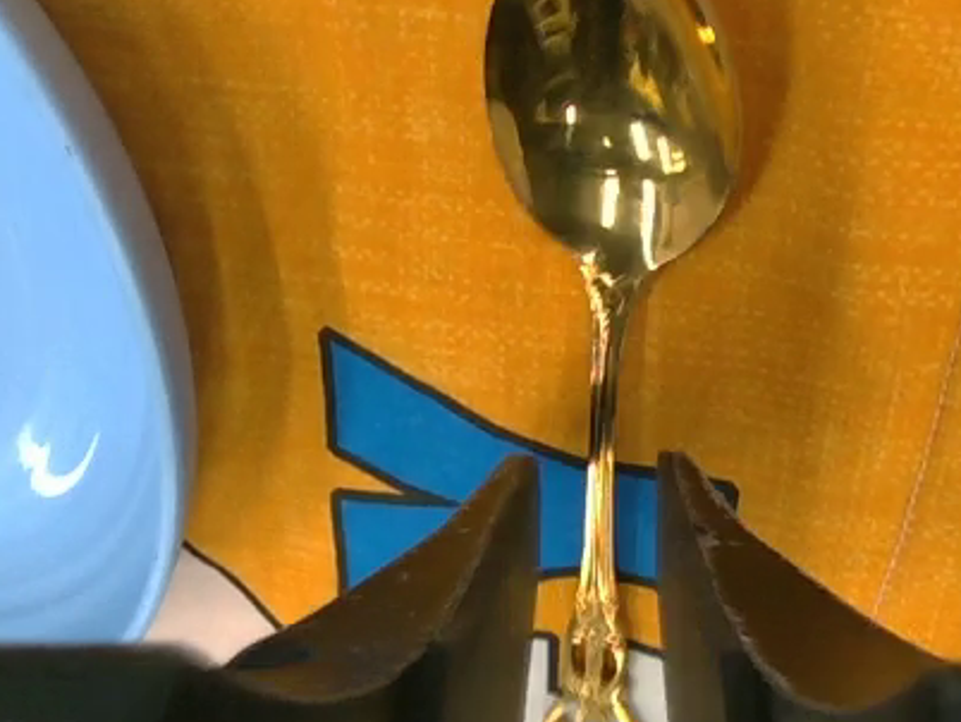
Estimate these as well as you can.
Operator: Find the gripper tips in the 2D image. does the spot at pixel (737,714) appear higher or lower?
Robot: Lower.
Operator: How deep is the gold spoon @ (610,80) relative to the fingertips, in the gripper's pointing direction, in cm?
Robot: 1.7 cm forward.
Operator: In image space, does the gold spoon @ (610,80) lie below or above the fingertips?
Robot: Above.
